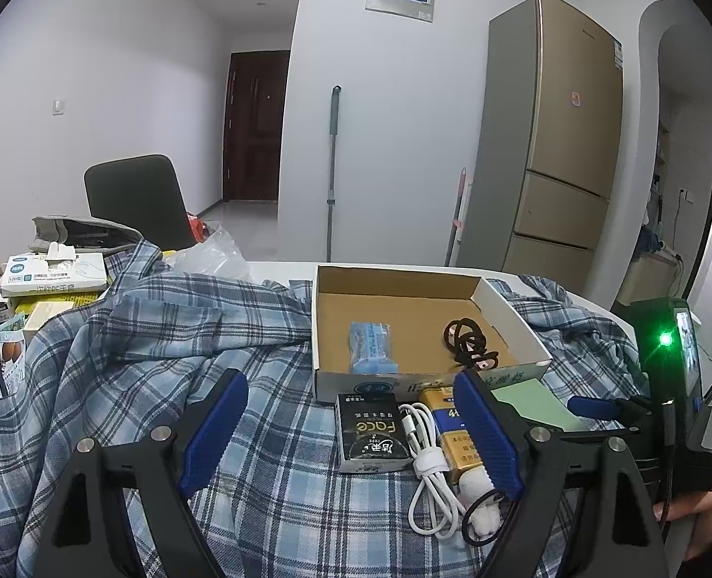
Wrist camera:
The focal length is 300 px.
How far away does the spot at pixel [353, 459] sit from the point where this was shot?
Approximately 17.5 cm

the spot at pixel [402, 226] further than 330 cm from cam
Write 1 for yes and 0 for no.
0

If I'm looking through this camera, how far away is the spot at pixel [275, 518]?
Approximately 14.3 cm

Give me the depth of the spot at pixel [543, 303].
Approximately 38.6 cm

